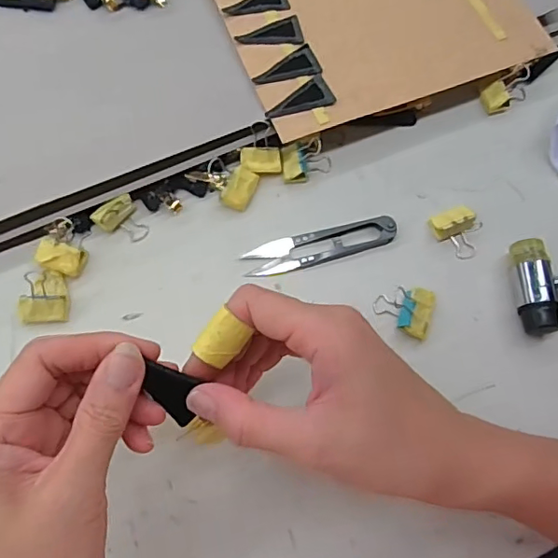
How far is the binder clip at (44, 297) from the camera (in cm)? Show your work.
Edge pixels: (44, 270), (44, 324)
Actual span ~ 3.4 cm
Span in the image = 324 - 270 = 54 px
Focal length ~ 530 px
Distance = focal length * actual span / span in the image = 530 * 3.4 / 54 = 33.4 cm
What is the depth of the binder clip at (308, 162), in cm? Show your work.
Edge pixels: (281, 175), (330, 158)
Actual span ~ 3.6 cm
Span in the image = sqrt((330 - 281)**2 + (175 - 158)**2) = 52 px
Distance = focal length * actual span / span in the image = 530 * 3.6 / 52 = 36.7 cm
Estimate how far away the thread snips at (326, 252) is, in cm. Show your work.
Edge pixels: (241, 259), (395, 221)
Actual span ~ 10.5 cm
Span in the image = sqrt((395 - 241)**2 + (259 - 221)**2) = 159 px
Distance = focal length * actual span / span in the image = 530 * 10.5 / 159 = 35.0 cm
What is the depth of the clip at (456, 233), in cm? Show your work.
Edge pixels: (427, 223), (482, 223)
Actual span ~ 3.6 cm
Span in the image = 482 - 427 = 55 px
Distance = focal length * actual span / span in the image = 530 * 3.6 / 55 = 34.7 cm
